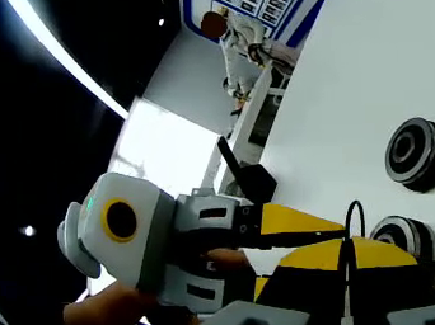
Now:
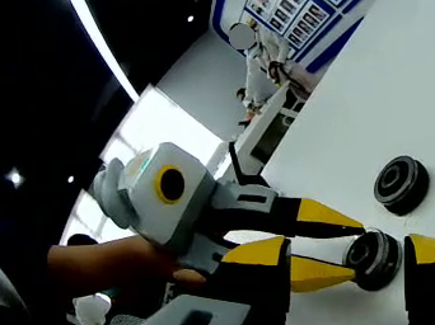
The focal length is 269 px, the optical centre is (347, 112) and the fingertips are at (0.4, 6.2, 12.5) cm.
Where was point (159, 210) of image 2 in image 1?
[117, 251]
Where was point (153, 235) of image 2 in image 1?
[123, 278]
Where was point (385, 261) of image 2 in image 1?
[419, 251]
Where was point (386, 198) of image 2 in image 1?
[403, 175]
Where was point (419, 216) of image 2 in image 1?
out of view
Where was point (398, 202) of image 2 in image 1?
[420, 177]
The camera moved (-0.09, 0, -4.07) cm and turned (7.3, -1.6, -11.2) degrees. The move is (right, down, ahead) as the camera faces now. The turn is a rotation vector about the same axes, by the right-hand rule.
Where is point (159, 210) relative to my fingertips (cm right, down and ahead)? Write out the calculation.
In image 1: (117, 251)
Lens distortion: too large to triangulate
Estimated depth: about 13.9 cm
Right of the camera: about -12.6 cm
Down from the camera: about 6.6 cm
Offset = (right, down, depth) - fingertips = (-12.6, 6.6, 13.9) - (0.4, 6.2, 12.5) = (-13.0, 0.4, 1.4) cm
Between the fingers? no
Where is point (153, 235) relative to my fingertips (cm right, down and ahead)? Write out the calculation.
In image 1: (123, 278)
Lens distortion: too large to triangulate
Estimated depth: about 13.2 cm
Right of the camera: about -13.1 cm
Down from the camera: about 8.3 cm
Offset = (right, down, depth) - fingertips = (-13.1, 8.3, 13.2) - (0.4, 6.2, 12.5) = (-13.5, 2.1, 0.7) cm
Between the fingers? no
